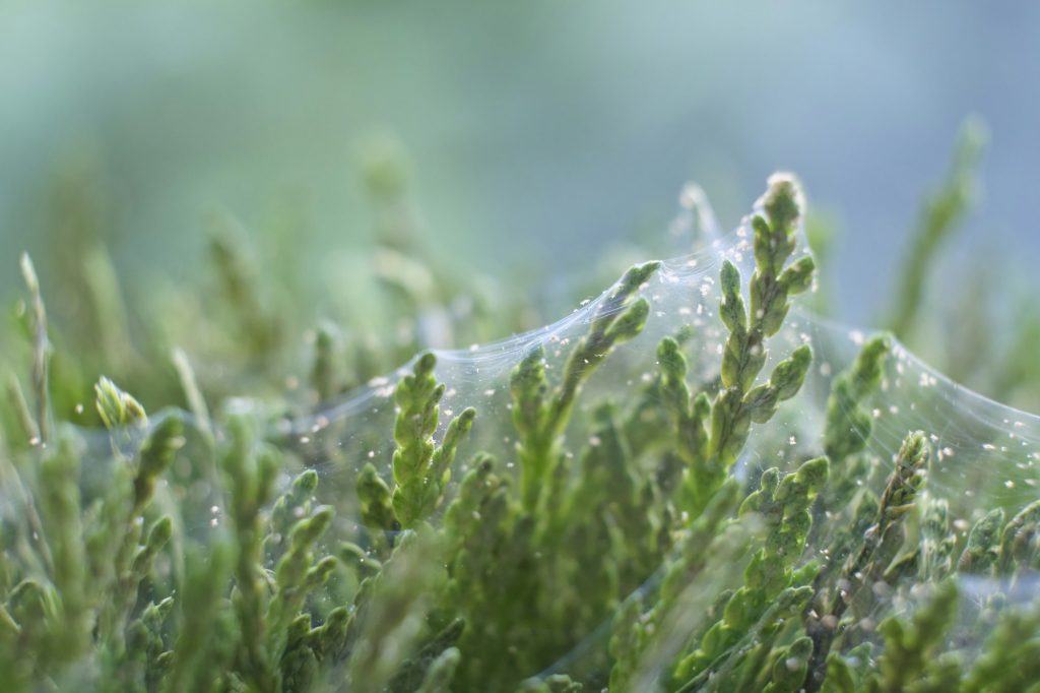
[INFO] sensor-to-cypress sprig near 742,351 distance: 4.8 inches
